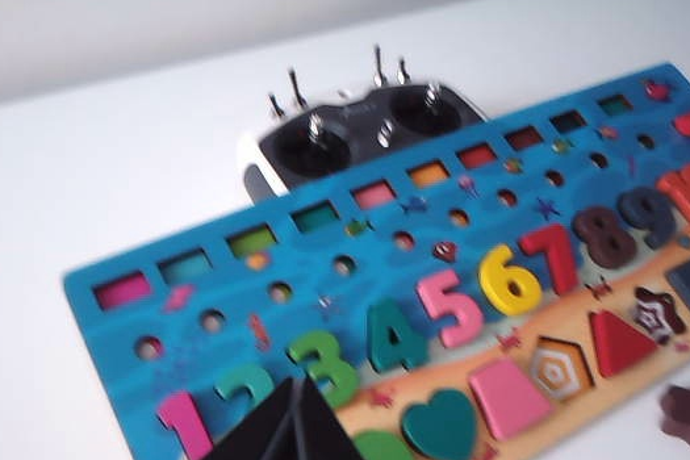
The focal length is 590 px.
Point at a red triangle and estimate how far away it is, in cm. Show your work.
Location: (621, 345)
Opposite edges: (594, 346), (645, 336)
Size in the image = sqrt((645 - 594)**2 + (346 - 336)**2) = 52 px
Physical size ~ 2.8 cm
Distance = focal length * physical size / size in the image = 590 * 2.8 / 52 = 31.8 cm
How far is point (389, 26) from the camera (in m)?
0.591
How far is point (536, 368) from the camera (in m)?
0.300
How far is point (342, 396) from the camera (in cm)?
26.8
